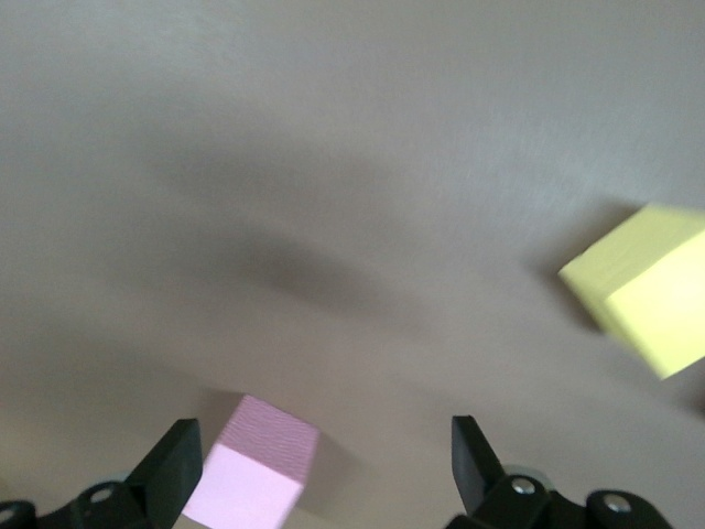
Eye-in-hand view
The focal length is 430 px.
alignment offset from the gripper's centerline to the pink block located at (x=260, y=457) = Left by 5 cm, down by 7 cm
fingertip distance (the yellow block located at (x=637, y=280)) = 17 cm
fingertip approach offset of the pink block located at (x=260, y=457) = 9 cm
